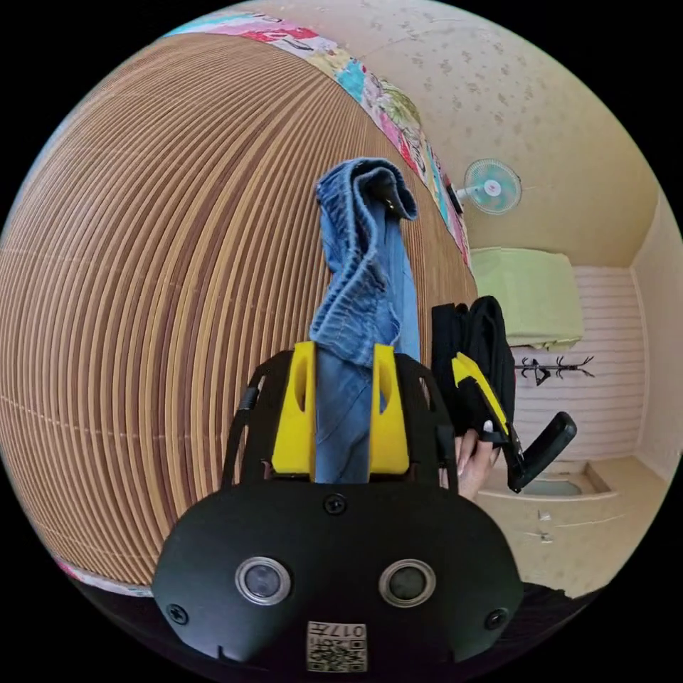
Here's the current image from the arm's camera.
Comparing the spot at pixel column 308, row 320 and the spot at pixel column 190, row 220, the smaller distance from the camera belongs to the spot at pixel column 190, row 220.
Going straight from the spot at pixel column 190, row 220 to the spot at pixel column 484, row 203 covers 155.5 centimeters.
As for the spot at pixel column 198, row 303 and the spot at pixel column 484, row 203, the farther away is the spot at pixel column 484, row 203.
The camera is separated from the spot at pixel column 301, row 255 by 15.3 centimeters.
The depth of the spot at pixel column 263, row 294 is 13.1 centimeters.
